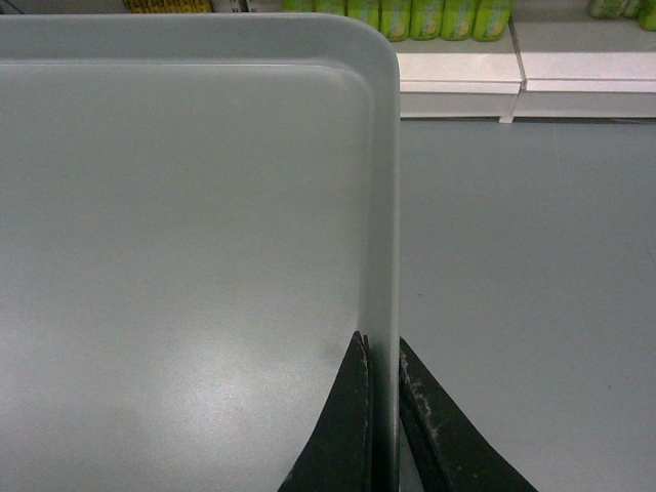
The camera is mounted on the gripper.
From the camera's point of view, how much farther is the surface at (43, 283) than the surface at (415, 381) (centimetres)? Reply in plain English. Relative to the surface at (415, 381), the surface at (43, 283) is further back by 3.6 centimeters.
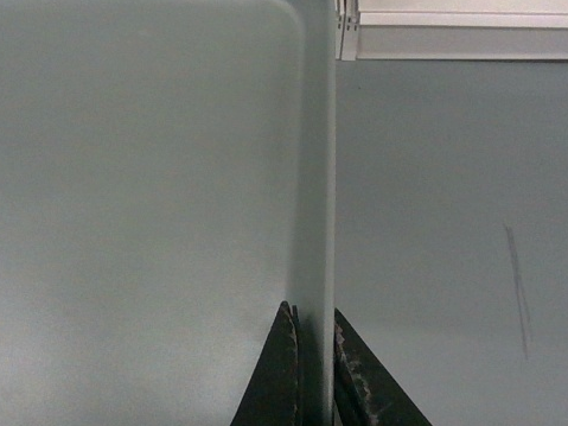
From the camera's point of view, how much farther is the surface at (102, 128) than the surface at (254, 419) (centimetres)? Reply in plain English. Relative to the surface at (254, 419), the surface at (102, 128) is further back by 5.9 centimeters.
